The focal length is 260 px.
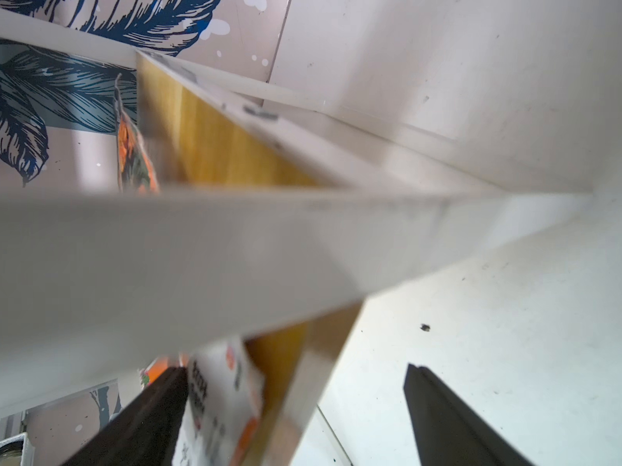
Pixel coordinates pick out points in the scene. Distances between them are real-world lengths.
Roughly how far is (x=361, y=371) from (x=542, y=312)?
0.146 metres

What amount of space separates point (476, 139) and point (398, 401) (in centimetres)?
18.9

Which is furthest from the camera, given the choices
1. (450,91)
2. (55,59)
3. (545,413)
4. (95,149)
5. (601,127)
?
(95,149)

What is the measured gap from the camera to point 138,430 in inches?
2.68

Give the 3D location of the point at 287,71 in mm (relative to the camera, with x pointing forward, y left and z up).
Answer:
(310, 30, 180)

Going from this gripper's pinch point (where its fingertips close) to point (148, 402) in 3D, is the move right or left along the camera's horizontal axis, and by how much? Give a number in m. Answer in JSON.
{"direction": "left", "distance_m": 0.042}

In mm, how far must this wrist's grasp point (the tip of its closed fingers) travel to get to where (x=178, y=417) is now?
43

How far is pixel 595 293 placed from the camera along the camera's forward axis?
13.3cm

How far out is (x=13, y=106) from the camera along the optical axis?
0.922 ft

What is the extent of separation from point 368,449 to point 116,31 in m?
0.488

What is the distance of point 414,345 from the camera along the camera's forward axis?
20.4 cm

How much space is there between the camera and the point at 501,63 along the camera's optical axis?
0.507 feet

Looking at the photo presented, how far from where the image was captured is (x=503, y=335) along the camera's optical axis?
0.161 metres

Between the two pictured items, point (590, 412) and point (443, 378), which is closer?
point (590, 412)

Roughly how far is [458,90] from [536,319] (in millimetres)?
133

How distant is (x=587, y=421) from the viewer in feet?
0.450

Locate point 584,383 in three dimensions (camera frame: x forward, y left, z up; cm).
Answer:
(13.7, -13.3, -6.8)

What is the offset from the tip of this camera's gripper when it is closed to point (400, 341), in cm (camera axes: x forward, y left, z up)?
(11.7, -7.5, -3.0)

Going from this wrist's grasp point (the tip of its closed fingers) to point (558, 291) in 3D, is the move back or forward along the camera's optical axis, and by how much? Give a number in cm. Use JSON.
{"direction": "forward", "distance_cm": 4.7}

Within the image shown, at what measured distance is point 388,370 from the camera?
222 mm

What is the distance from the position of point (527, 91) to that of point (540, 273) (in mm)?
91

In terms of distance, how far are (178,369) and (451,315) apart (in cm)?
16.8

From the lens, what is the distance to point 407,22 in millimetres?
194

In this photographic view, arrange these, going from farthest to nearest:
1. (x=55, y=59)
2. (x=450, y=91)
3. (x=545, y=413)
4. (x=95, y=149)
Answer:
(x=95, y=149)
(x=55, y=59)
(x=450, y=91)
(x=545, y=413)

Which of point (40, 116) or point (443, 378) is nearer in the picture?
point (443, 378)

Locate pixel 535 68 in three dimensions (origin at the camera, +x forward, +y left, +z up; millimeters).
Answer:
(144, -117, 80)

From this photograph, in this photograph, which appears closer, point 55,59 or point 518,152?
point 518,152
